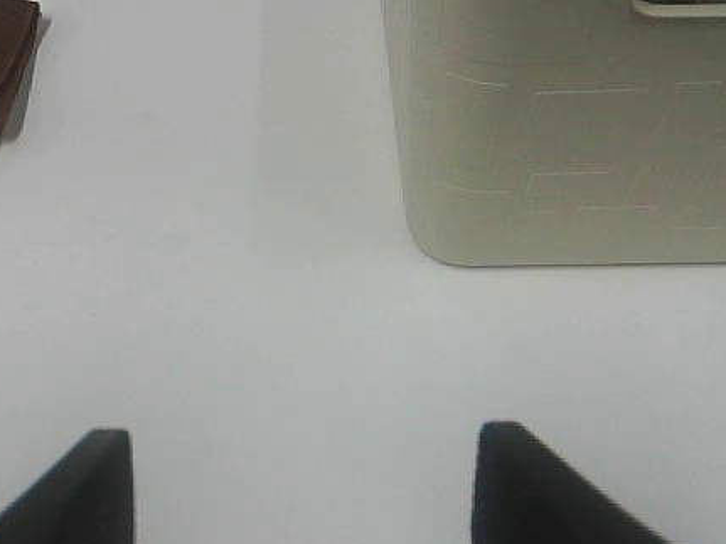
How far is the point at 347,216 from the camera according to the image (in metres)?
0.493

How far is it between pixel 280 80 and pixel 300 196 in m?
0.112

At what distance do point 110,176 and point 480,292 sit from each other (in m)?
0.233

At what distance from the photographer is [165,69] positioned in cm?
57.4

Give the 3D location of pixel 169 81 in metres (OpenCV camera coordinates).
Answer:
(-0.132, -0.130, 0.566)

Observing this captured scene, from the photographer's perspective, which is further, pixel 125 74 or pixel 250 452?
pixel 125 74

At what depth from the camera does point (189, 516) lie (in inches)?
14.65

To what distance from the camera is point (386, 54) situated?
593mm

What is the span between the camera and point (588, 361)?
43.5cm

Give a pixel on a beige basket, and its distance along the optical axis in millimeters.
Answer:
(602, 113), 375 millimeters

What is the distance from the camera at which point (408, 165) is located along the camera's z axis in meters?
0.451

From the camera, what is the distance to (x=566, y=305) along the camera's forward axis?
0.457m

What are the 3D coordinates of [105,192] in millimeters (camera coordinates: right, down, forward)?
(-155, -48, 497)

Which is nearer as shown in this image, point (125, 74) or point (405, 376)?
point (405, 376)

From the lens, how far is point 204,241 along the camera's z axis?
1.561 ft

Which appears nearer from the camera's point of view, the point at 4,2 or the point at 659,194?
the point at 659,194

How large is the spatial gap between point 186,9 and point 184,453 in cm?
36.7

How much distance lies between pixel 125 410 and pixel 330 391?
0.101 m
